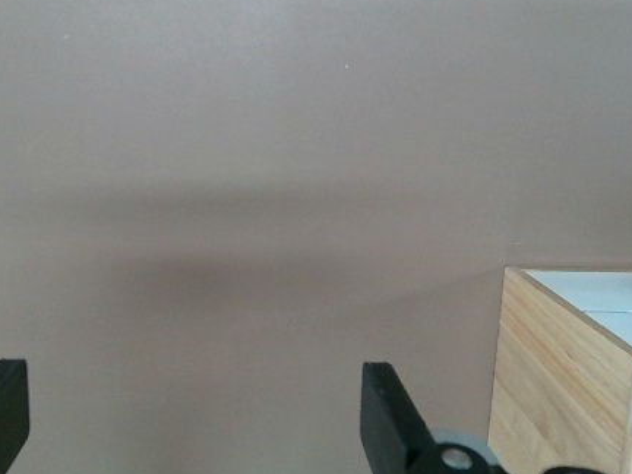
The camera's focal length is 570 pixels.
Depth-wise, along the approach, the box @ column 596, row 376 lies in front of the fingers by 26 centimeters.
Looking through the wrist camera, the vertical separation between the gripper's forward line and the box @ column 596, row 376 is 13 centimeters down.
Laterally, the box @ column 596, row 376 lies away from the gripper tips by 29 centimeters right.
